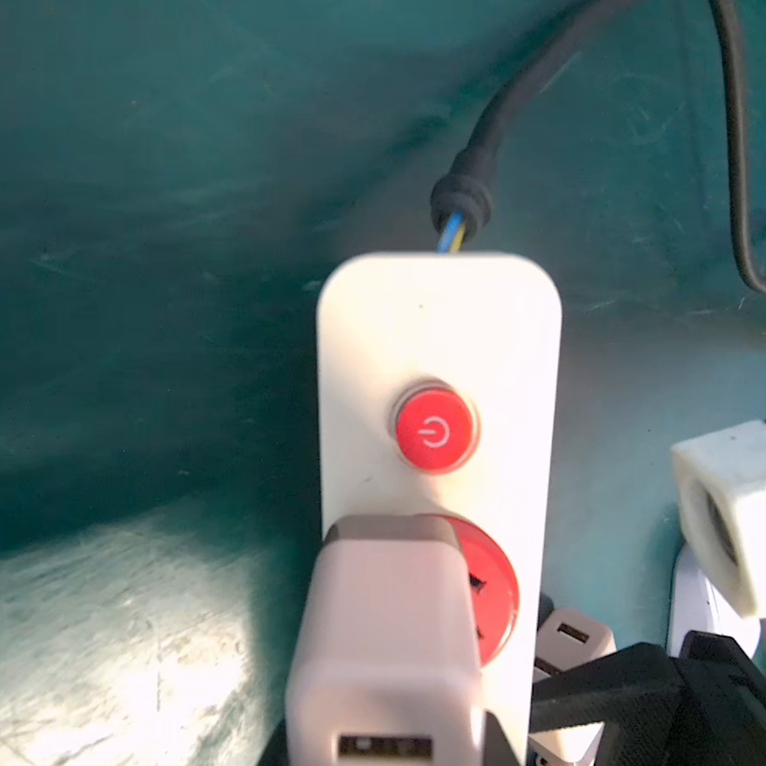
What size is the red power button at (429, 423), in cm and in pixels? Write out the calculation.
Actual span ≈ 1.4 cm
Opposite edges: (404, 398), (465, 459)
Apparent span = √((465 - 404)² + (459 - 398)²) = 86 px
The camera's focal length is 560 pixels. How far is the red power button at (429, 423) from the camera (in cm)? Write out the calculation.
Distance from the camera = focal length · actual span / apparent span = 560 · 1.4 / 86 = 9.1 cm
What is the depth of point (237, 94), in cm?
10.5
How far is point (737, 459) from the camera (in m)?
0.126
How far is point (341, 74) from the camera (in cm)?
11.8
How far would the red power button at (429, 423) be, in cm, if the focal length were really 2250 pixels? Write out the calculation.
Distance from the camera = focal length · actual span / apparent span = 2250 · 1.4 / 86 = 36.6 cm
